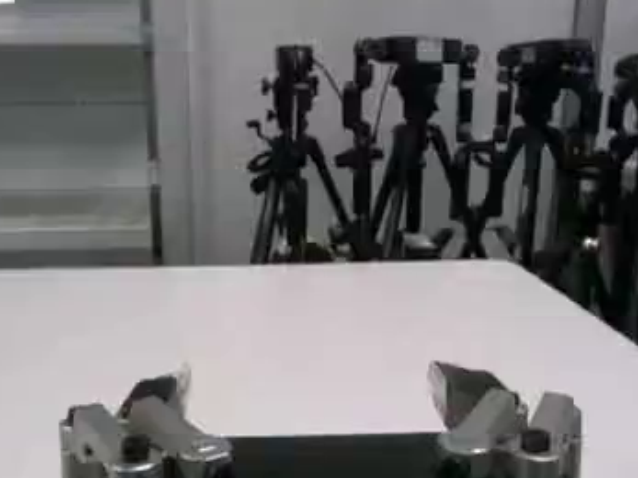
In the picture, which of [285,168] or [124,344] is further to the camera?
[285,168]

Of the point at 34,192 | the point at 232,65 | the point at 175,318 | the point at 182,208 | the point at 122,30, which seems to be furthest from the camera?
the point at 232,65

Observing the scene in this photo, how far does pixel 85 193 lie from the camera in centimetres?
140.5

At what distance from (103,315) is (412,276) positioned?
1.053 feet

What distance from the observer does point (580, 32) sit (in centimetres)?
172.3

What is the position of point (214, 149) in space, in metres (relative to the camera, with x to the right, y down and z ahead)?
(-0.288, -0.242, 1.664)

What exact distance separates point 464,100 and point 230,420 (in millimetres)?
1172

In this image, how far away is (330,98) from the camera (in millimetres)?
1674

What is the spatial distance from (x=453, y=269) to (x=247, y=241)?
3.564 feet

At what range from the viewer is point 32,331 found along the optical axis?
50.3cm

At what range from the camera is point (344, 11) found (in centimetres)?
164.6

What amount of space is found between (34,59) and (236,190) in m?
0.593

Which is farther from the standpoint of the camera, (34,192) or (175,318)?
(34,192)

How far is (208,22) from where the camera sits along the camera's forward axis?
5.245ft

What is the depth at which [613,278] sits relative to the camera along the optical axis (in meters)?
1.365

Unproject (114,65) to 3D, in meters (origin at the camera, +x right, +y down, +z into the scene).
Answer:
(-0.477, -0.404, 1.413)

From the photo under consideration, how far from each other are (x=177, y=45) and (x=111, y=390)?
72.7cm

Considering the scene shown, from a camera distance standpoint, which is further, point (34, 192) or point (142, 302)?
point (34, 192)

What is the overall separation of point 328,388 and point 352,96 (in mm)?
913

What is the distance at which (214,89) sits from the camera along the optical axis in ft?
5.364

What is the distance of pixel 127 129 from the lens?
144.6 cm

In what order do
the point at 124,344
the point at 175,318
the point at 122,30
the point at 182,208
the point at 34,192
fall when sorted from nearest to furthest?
the point at 124,344
the point at 175,318
the point at 122,30
the point at 182,208
the point at 34,192

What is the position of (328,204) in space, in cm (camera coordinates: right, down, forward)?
(2.2, -8.8, 159.9)
